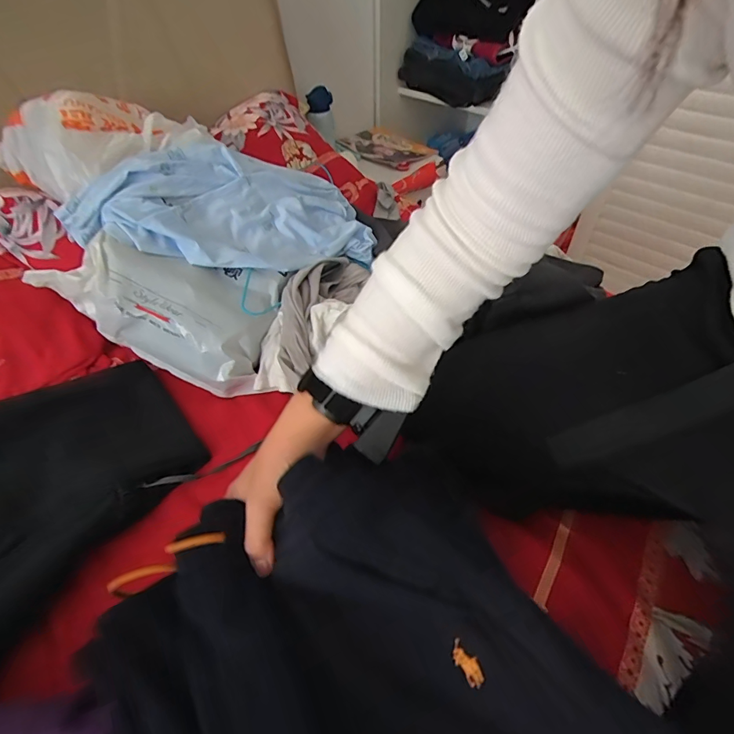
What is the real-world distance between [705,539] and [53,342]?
878mm

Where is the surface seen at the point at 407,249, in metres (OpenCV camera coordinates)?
(0.032, -0.094, 0.346)

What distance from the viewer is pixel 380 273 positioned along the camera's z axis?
35.2 centimetres

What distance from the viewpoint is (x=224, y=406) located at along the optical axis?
1.948 feet

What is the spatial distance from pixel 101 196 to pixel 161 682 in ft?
1.758

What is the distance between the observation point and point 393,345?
0.355m

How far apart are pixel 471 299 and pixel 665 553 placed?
0.387 meters

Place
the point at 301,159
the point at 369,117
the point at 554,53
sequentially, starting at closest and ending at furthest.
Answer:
the point at 554,53
the point at 301,159
the point at 369,117

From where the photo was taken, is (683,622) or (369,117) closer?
(683,622)

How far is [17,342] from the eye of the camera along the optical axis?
610mm

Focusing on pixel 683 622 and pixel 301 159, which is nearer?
pixel 683 622

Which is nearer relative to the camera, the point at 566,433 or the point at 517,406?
the point at 566,433

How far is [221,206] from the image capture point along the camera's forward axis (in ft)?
2.020

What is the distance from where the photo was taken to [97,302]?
0.519m

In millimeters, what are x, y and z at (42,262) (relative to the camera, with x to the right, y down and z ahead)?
(-474, -152, 631)

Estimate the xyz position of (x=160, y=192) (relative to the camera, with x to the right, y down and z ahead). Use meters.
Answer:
(-0.278, -0.235, 0.583)

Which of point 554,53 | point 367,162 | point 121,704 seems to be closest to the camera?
point 554,53

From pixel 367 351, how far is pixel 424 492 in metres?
0.186

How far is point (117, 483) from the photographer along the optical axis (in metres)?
0.469

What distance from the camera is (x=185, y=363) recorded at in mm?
552

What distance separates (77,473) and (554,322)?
1.871 ft

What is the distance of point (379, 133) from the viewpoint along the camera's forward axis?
4.767ft

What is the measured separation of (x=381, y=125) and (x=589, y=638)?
152.4cm
